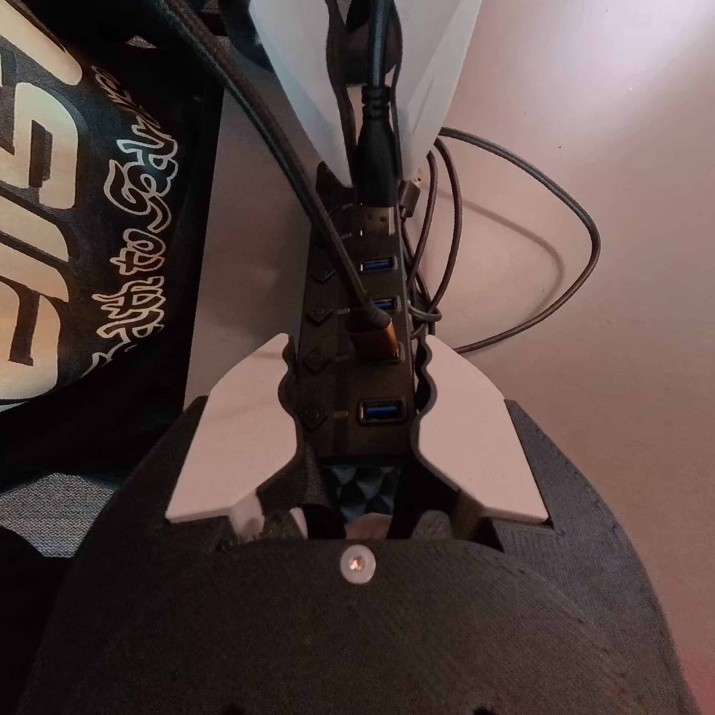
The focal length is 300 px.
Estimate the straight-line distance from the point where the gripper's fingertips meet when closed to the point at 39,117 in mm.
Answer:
206

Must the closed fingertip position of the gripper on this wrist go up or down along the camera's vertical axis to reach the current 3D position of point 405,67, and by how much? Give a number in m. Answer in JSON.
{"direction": "up", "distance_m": 0.075}

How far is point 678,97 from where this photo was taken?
237mm

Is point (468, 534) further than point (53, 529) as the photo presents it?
No

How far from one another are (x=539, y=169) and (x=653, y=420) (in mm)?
195

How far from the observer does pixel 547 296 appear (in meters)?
0.208

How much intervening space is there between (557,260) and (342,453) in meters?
0.210

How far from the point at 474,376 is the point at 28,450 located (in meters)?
0.267

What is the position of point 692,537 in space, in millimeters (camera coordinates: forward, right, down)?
(203, 227, 122)

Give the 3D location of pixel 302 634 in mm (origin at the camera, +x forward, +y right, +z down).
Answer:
(42, -8, 39)

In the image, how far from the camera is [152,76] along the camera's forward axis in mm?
214

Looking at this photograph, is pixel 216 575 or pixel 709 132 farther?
pixel 709 132

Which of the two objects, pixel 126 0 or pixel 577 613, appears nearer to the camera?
pixel 577 613

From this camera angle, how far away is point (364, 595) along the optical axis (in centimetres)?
4.6

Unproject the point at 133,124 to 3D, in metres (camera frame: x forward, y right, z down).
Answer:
(0.178, -0.134, -0.138)

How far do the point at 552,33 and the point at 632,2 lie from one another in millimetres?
82

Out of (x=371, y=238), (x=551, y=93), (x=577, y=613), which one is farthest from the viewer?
(x=551, y=93)

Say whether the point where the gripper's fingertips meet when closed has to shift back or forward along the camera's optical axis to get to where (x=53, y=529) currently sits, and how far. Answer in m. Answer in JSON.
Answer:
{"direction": "forward", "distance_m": 0.635}

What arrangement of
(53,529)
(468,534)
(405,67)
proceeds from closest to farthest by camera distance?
(468,534) → (405,67) → (53,529)

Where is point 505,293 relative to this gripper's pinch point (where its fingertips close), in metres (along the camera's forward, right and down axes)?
(0.060, 0.101, -0.035)

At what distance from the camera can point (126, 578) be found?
51 millimetres

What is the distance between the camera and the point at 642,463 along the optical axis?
205 mm

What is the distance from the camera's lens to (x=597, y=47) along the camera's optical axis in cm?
23.3

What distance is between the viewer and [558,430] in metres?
0.200

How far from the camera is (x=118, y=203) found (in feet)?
0.605

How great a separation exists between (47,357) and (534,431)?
0.220m

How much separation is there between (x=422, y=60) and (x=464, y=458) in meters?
0.110
